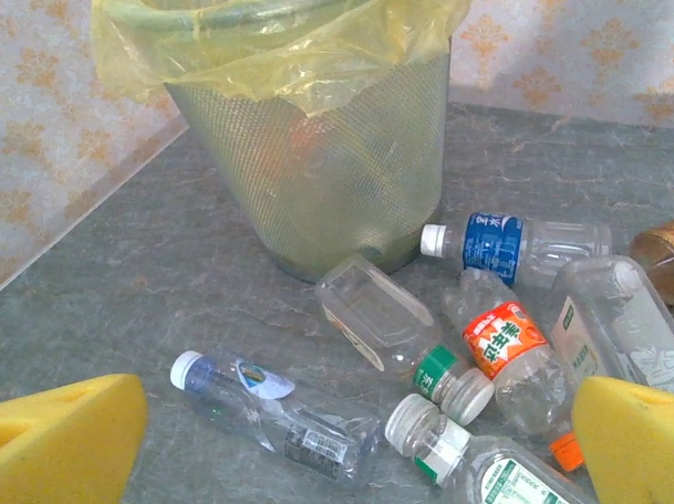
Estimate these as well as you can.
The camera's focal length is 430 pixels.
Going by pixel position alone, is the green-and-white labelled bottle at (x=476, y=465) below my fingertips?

Yes.

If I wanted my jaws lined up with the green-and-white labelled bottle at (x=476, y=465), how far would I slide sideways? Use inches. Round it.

3 in to the right.

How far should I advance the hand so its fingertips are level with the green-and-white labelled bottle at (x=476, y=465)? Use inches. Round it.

Approx. 4 in.

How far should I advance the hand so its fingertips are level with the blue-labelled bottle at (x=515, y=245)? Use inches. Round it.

Approx. 10 in.

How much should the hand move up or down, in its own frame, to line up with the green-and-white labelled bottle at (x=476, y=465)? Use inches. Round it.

7 in down.

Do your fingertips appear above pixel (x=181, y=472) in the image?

Yes.

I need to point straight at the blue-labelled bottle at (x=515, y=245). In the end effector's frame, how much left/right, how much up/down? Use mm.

133 mm to the right / 97 mm down.

